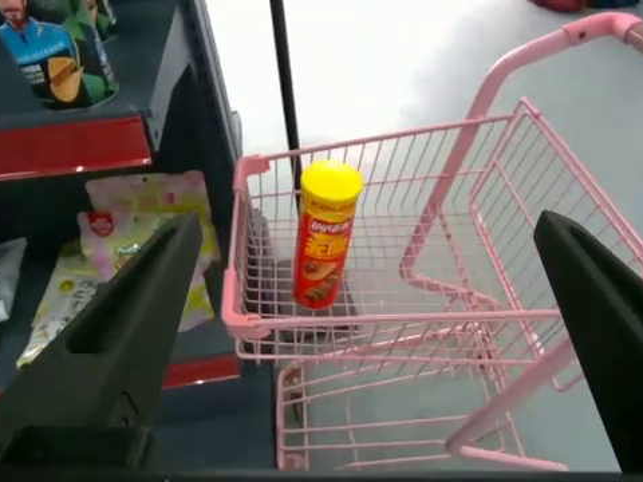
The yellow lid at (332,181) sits 48.4 centimeters from the camera.
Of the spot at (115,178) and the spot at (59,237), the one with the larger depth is the spot at (59,237).
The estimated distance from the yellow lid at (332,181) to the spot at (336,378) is 77.3 centimeters.
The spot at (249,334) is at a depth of 44.5 centimeters.
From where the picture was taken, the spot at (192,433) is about 99.4 centimeters away.
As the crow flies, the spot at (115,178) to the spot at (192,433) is 62.6 centimeters.
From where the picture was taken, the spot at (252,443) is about 97.2 centimeters away.
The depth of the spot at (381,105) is 209.1 centimeters.
